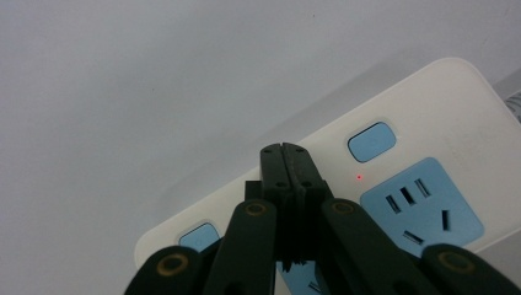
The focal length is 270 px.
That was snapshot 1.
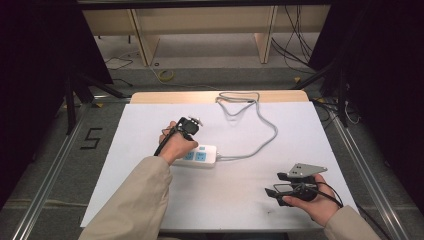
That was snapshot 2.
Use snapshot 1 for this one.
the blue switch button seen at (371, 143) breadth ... 12 millimeters
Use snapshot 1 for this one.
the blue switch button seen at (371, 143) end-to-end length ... 19 millimeters
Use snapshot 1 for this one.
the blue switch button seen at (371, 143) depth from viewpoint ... 108 millimeters
